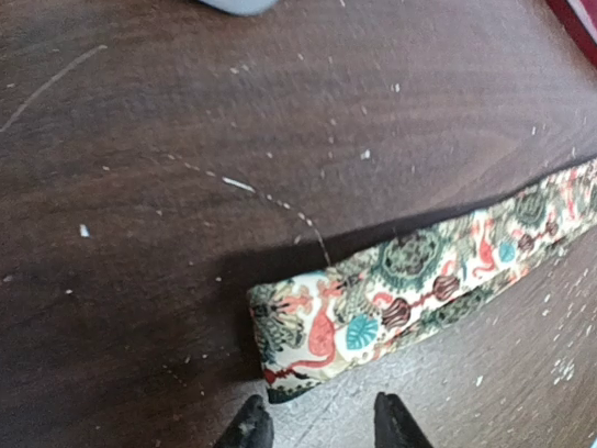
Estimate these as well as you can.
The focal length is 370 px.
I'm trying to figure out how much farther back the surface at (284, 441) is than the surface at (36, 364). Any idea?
~0.027 m
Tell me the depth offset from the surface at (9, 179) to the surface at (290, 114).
~0.047 m
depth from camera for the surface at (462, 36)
~0.216 m
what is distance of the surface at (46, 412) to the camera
~0.098 m
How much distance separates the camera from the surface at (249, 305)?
~0.133 m
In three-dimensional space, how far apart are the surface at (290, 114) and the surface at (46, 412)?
~0.151 m
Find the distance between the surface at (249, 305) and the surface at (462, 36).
~0.223 m
